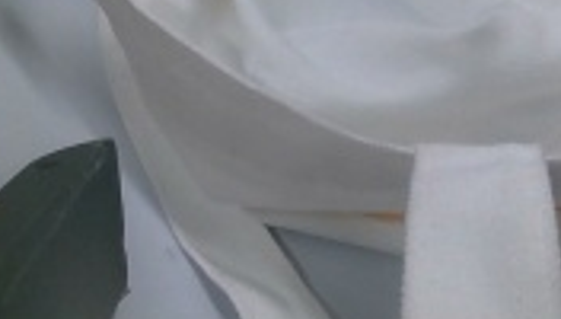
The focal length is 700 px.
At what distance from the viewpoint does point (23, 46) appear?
0.283 meters

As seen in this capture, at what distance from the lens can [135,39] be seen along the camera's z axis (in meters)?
0.173

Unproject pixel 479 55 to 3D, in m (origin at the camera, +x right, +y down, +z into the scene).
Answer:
(0.046, -0.024, 0.157)

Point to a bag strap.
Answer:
[486, 311]

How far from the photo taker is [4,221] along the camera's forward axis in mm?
80

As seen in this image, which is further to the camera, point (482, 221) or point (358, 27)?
point (358, 27)

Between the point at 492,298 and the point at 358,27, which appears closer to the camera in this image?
the point at 492,298

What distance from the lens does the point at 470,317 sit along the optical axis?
0.320ft

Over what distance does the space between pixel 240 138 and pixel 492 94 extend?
5.9cm

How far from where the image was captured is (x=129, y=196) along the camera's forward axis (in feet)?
0.720

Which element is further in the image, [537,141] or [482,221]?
[537,141]

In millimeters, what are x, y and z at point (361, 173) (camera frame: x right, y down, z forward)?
(17, 3, 145)

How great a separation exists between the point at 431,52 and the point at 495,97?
0.018 meters

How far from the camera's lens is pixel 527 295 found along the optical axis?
0.098 m

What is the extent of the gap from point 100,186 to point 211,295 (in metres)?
0.102

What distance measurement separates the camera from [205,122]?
0.165 m

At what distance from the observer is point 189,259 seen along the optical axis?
199 millimetres

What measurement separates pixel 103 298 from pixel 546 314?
61 mm
